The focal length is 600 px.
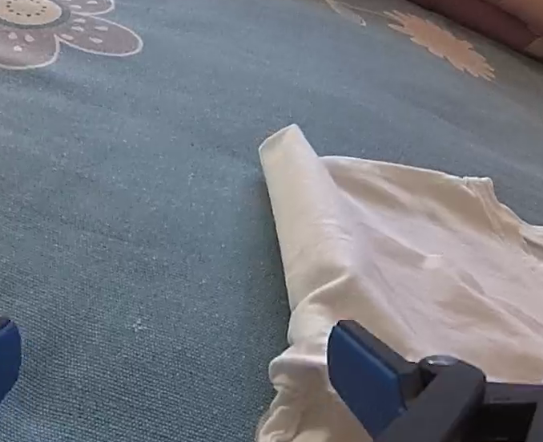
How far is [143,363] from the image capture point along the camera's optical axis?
19.8 centimetres

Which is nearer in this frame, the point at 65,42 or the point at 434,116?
the point at 65,42

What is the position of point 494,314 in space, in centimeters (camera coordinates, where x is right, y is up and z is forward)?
(11.5, -4.8, 28.8)

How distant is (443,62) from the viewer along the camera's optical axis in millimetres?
598

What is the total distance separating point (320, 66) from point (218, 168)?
195 mm

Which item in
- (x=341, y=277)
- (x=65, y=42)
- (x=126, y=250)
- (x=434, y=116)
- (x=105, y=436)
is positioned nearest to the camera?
(x=105, y=436)

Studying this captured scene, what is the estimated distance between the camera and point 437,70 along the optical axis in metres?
0.571

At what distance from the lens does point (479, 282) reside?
31.1 cm

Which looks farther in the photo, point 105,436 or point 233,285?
point 233,285

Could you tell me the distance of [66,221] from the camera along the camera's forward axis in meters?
0.238

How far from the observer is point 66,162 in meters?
0.267

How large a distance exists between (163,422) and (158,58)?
0.882ft

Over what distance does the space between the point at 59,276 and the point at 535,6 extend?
30.78 inches

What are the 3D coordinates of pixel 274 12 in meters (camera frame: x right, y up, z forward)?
(0.006, 0.194, 0.537)

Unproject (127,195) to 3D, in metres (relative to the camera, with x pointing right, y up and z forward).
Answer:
(-0.065, 0.011, 0.263)

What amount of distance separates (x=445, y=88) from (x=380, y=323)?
15.55 inches

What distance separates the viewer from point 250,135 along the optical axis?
1.126 ft

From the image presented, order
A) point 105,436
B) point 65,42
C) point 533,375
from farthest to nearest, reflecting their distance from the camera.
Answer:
point 65,42, point 533,375, point 105,436

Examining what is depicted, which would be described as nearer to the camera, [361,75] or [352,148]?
[352,148]

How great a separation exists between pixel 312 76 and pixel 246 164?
148 mm

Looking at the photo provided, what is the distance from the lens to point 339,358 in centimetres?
13.8

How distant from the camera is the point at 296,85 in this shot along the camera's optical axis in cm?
41.7

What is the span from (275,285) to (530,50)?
0.743 m
